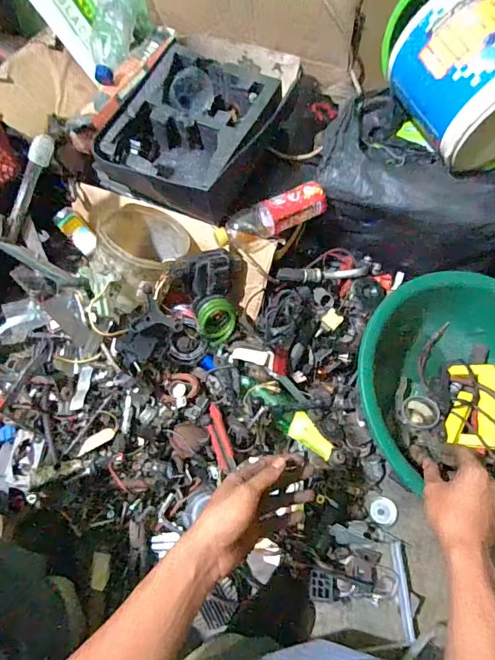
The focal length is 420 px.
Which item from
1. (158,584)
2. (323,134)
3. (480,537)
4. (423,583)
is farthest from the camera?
(323,134)

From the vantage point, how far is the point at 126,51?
76.9 cm

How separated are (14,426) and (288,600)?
0.528 m

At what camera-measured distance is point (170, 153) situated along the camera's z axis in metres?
0.748

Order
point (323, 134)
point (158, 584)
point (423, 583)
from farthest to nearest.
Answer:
point (323, 134), point (423, 583), point (158, 584)

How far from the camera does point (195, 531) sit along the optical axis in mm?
414

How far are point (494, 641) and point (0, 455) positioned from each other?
74.1cm

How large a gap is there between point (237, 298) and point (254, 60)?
428 millimetres

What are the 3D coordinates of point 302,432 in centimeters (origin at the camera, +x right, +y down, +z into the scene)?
(9.0, 16.7, 68.6)

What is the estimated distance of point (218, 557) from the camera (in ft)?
1.352

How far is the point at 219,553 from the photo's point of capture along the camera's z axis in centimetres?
41.3

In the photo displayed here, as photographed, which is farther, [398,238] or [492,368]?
[398,238]

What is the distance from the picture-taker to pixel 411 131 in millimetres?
740

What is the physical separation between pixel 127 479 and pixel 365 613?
403mm

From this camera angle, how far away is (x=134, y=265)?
2.185ft

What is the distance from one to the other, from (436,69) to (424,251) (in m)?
0.289

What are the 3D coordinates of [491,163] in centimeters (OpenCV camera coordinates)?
(40.6, -27.8, 69.8)

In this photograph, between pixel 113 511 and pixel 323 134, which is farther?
pixel 323 134

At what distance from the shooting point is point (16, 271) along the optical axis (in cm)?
74.1

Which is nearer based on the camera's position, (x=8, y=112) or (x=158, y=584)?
(x=158, y=584)

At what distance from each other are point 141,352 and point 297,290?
0.298 meters

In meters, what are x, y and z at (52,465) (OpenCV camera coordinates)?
(-0.295, 0.205, 0.635)

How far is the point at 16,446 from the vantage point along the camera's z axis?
727mm
